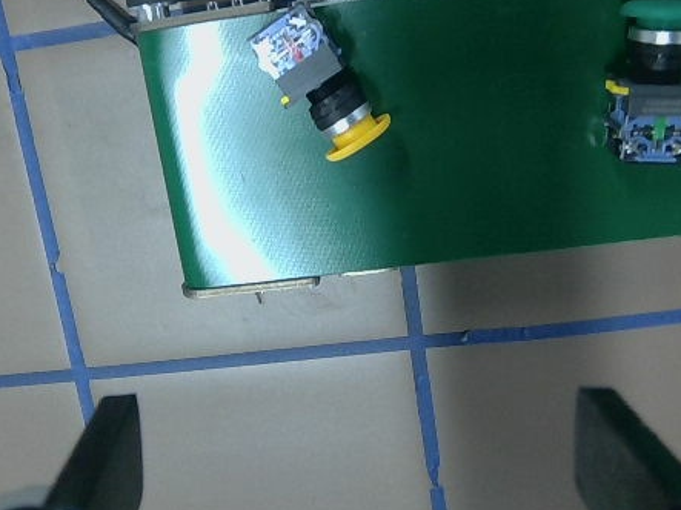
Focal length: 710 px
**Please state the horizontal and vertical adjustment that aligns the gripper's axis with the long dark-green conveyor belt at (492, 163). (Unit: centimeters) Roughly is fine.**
9 right, 3 up

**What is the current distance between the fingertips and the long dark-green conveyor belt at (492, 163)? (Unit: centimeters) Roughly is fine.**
24

